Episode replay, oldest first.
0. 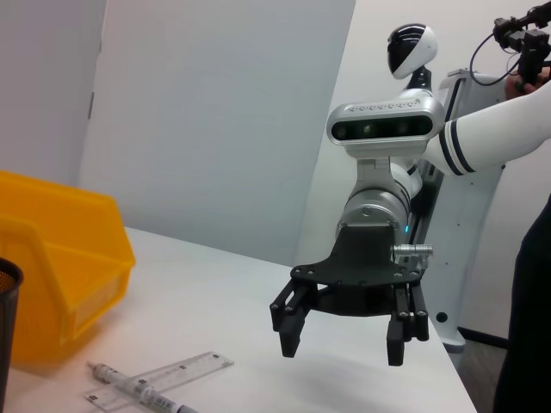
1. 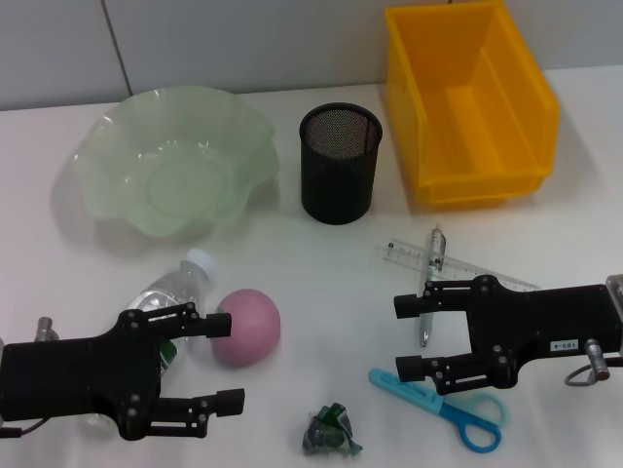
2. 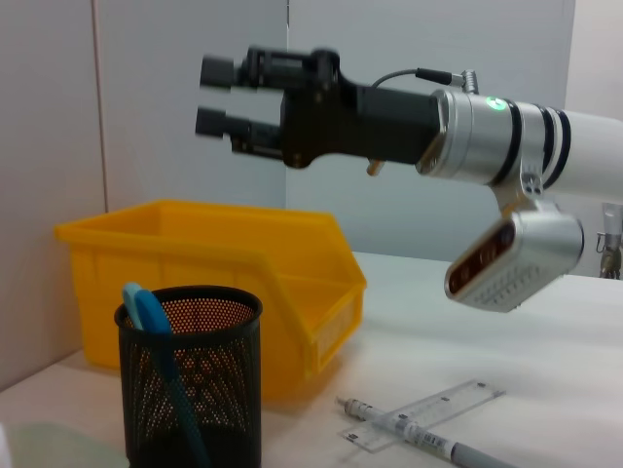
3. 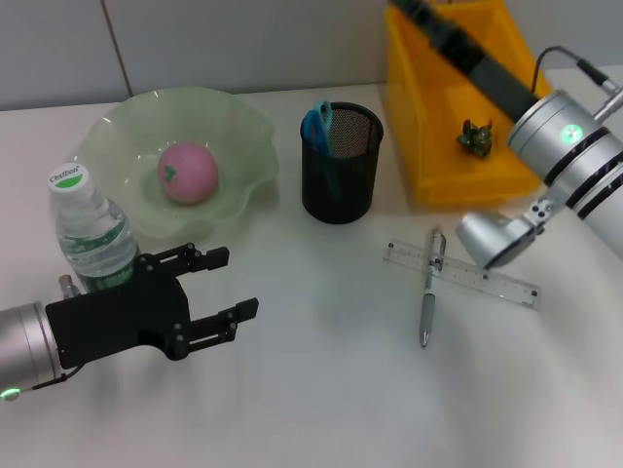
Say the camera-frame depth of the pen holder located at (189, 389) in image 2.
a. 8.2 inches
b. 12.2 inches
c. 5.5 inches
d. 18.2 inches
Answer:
b.
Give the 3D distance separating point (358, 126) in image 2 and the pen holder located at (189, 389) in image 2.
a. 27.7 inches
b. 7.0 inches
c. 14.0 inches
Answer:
b.
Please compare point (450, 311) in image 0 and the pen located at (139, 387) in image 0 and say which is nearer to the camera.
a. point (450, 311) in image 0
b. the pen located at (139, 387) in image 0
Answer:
b.
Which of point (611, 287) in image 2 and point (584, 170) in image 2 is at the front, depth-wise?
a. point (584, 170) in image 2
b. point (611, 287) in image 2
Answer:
a.
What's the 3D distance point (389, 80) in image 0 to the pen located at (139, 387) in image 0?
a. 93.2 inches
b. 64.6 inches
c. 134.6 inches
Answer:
a.
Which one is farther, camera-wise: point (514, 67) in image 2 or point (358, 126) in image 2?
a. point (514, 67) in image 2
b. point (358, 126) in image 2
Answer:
a.
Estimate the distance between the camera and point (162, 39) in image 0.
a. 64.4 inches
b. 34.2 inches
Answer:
b.
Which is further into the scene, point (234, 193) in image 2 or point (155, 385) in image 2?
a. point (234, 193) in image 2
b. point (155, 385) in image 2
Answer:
a.
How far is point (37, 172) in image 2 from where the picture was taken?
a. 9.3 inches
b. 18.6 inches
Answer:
b.
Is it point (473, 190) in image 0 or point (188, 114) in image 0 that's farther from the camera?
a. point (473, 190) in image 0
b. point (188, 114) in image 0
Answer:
a.
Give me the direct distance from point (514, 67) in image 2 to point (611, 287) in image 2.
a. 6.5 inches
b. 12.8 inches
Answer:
b.
